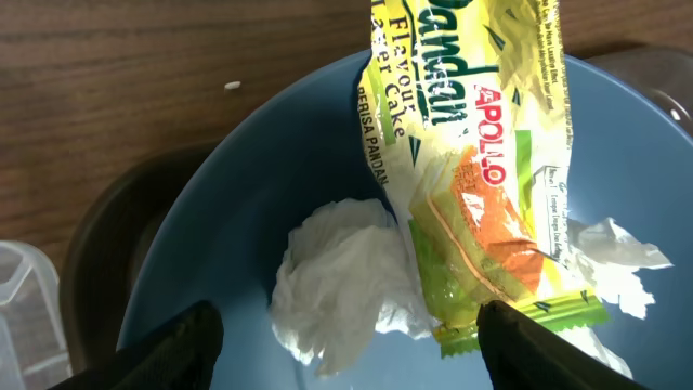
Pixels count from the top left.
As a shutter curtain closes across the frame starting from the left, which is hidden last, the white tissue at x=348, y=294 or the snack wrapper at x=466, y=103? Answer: the snack wrapper
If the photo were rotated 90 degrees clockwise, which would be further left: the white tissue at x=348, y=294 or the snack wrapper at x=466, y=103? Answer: the white tissue
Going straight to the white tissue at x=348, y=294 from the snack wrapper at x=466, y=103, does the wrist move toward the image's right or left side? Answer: left
